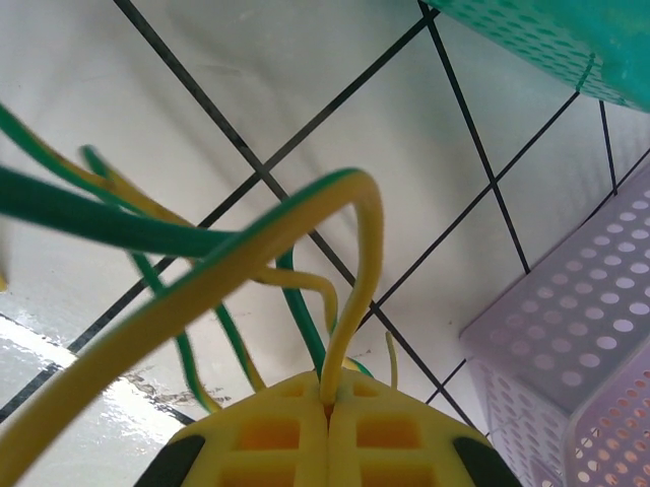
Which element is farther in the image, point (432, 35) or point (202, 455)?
point (432, 35)

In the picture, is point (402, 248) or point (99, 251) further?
point (402, 248)

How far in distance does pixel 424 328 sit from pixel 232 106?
0.552 ft

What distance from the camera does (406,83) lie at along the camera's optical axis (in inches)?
7.06

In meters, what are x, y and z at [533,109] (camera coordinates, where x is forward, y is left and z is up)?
(0.226, -0.120, 0.078)

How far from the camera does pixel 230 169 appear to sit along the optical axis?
0.153 metres

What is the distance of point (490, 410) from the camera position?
0.955 ft

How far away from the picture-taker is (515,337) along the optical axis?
23.8cm

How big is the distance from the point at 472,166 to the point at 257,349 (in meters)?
0.147

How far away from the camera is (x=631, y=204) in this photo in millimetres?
282

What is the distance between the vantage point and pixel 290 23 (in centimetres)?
14.7

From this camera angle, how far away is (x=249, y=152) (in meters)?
0.155

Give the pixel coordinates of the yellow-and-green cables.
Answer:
(369,256)

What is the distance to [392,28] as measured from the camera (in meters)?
0.167

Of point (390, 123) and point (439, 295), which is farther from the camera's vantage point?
point (439, 295)

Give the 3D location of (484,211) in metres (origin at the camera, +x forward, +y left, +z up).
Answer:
(0.234, -0.095, 0.020)

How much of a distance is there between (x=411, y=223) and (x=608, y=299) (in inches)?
5.07
